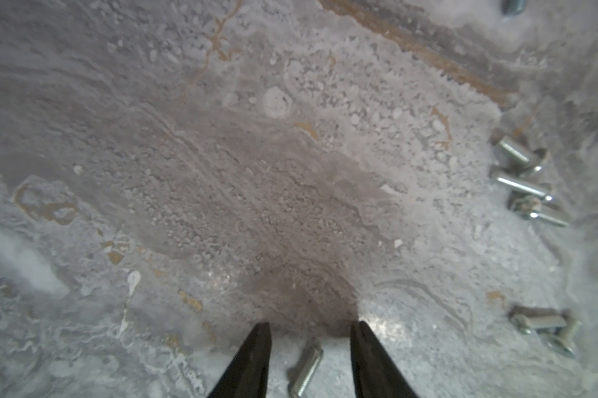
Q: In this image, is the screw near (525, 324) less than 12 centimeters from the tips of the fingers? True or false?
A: True
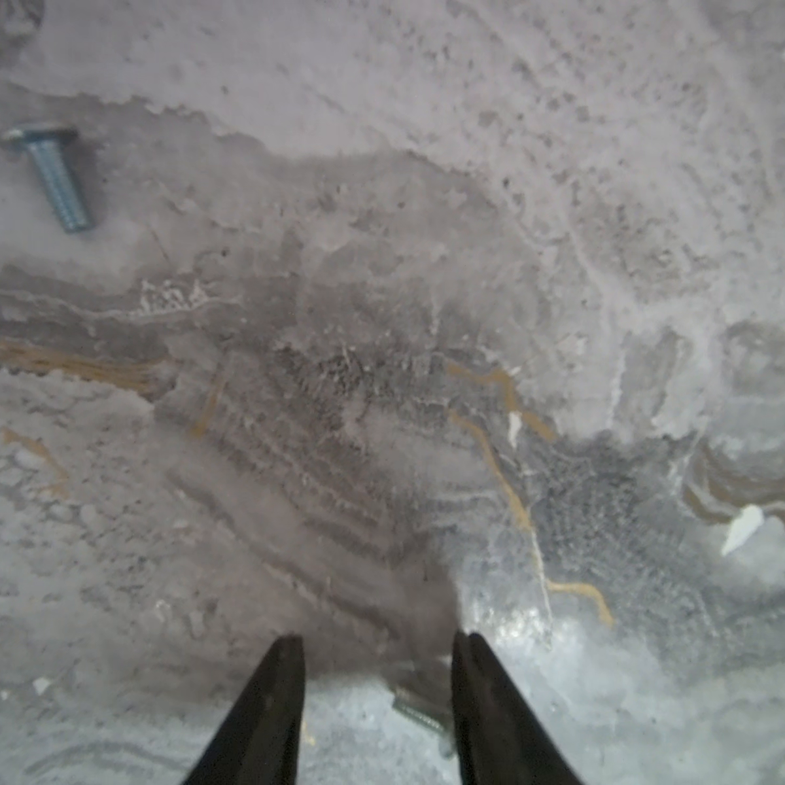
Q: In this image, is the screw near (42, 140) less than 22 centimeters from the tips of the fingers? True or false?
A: True
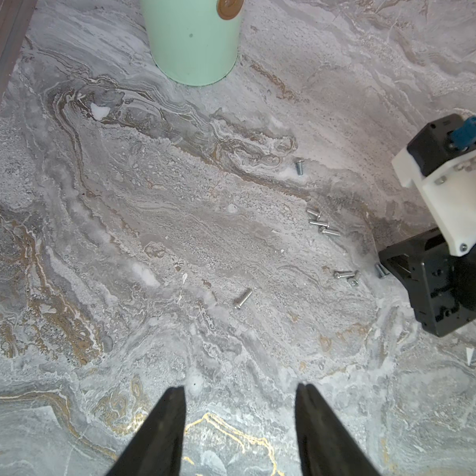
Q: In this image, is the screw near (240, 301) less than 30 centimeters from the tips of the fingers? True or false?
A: True
